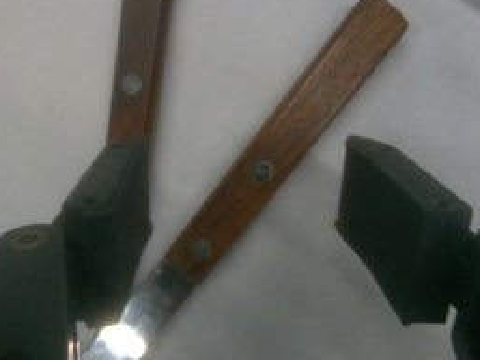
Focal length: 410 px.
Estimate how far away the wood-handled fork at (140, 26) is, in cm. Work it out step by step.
Actual size: about 1.4 cm
Opposite edges: (120, 24), (164, 30)
Size in the image = sqrt((164 - 120)^2 + (30 - 24)^2) = 44 px
Distance from the camera = focal length * actual size / size in the image = 410 * 1.4 / 44 = 13.0 cm
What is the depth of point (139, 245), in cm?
8.9
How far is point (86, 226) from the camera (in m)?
0.068
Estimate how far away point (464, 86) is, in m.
0.121
